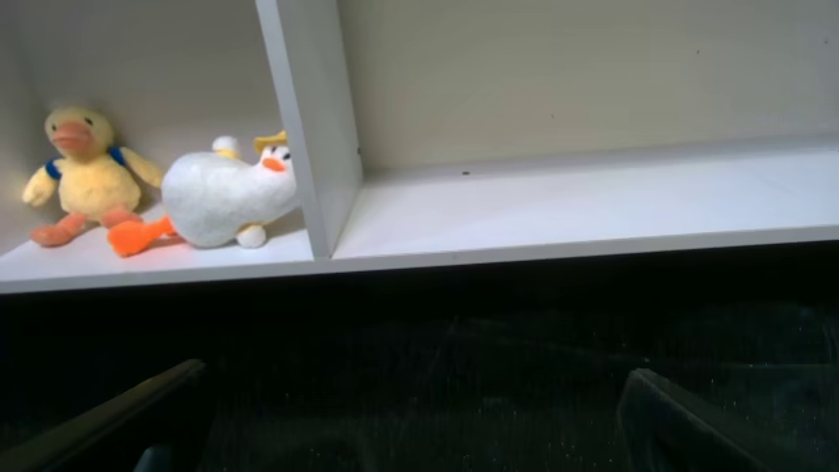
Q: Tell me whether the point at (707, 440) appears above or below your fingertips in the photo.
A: Below.
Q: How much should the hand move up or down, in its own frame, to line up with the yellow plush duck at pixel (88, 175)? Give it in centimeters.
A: 6.2 cm down.
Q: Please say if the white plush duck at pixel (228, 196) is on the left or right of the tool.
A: Left.
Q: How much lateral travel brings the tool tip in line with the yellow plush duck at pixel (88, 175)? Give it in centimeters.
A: 31.6 cm to the left.
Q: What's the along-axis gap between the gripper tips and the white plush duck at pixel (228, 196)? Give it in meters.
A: 0.230 m.
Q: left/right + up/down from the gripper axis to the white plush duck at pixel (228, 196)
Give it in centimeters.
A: 14.9 cm to the left; 5.2 cm down.
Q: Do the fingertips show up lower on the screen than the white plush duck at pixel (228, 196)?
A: Yes.
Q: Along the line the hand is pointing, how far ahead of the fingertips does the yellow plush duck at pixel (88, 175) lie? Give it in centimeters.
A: 30.3 cm.
